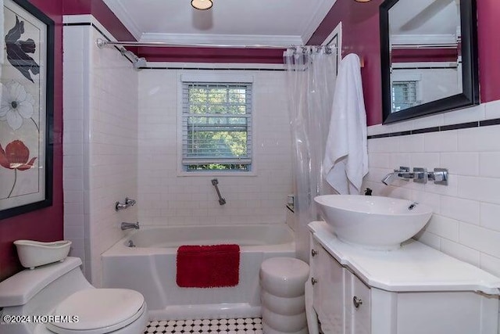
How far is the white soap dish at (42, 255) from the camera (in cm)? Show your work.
Edges: (13, 243), (71, 244)
Real size ≈ 32.0 cm
Size in the image = √((71 − 13)² + (244 − 243)²) = 58 px
Focal length ≈ 270 px
Depth = focal length × real size / size in the image = 270 × 32.0 / 58 = 149.0 cm
